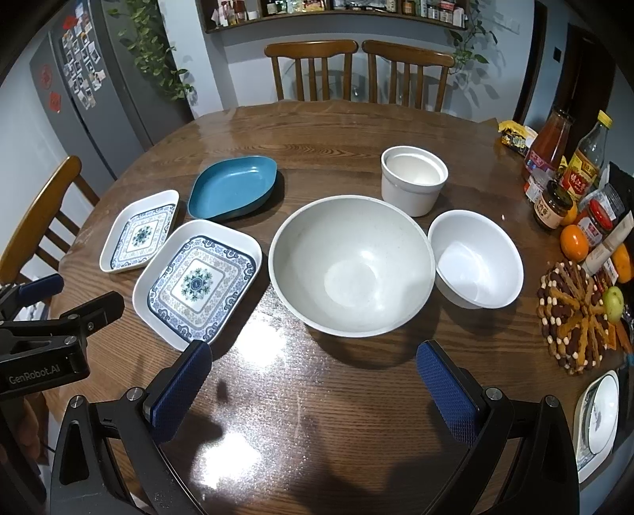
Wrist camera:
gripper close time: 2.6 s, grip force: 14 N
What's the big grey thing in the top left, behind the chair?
A fridge with photos on it
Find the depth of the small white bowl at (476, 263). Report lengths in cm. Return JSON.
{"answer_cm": 24.0}
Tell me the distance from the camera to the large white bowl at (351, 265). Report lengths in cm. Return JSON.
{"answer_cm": 24.9}
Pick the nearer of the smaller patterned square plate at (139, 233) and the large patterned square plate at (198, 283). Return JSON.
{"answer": "large patterned square plate"}
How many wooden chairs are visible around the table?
Three chairs
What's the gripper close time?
The gripper close time is 2.6 s.
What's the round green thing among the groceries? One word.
Apple
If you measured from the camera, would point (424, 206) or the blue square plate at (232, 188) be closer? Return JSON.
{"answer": "point (424, 206)"}
